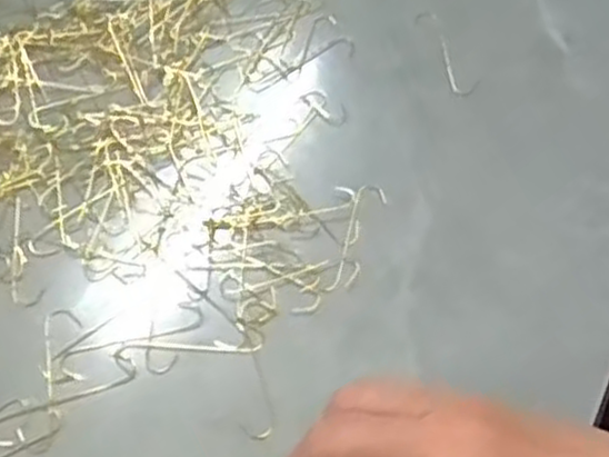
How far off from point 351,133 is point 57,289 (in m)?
0.160

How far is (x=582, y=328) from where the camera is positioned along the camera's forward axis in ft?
1.181

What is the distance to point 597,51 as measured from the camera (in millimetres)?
457

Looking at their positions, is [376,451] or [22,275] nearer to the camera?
[376,451]

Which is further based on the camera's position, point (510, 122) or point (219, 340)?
point (510, 122)

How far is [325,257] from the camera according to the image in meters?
0.382

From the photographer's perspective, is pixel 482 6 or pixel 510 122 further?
pixel 482 6

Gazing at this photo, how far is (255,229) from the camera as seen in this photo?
1.280 ft

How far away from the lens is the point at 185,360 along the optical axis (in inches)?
13.99

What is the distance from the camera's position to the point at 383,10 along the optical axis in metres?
0.472

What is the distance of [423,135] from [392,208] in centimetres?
4.9

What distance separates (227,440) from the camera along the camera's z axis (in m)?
0.335

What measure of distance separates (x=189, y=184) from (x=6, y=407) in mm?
131

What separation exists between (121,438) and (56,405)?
0.031 meters

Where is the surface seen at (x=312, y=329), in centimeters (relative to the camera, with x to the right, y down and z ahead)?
(0.4, 4.4, 36.2)

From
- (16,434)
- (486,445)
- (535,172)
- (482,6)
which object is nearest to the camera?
(486,445)

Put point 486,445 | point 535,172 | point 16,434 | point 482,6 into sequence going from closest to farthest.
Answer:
1. point 486,445
2. point 16,434
3. point 535,172
4. point 482,6

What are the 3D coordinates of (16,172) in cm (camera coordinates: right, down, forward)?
(-13.8, -2.6, 40.8)

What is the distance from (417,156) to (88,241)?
162mm

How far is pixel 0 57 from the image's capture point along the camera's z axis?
45.1 centimetres

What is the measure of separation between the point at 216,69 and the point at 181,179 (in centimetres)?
7.6

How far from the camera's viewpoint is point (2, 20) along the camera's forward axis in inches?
18.31

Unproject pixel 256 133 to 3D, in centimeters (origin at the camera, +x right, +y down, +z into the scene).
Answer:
(-2.4, -4.7, 42.3)
